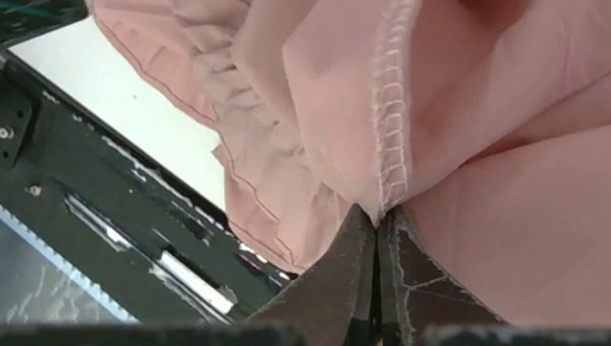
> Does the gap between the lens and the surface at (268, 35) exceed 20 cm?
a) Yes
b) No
a)
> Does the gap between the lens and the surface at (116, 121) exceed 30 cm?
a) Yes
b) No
a)
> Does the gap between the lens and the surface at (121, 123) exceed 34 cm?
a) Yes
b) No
a)
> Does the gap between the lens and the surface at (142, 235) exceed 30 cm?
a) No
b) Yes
b)
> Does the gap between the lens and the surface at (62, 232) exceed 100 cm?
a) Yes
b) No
b)
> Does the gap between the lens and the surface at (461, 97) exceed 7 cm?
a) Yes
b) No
a)
